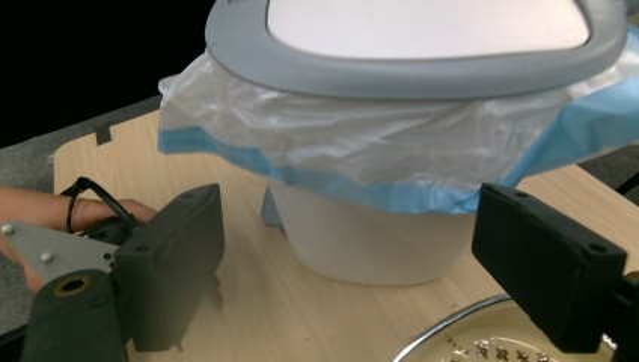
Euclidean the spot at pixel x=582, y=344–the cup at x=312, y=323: not found
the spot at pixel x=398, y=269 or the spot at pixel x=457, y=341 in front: the spot at pixel x=457, y=341
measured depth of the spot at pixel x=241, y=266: 0.349 meters
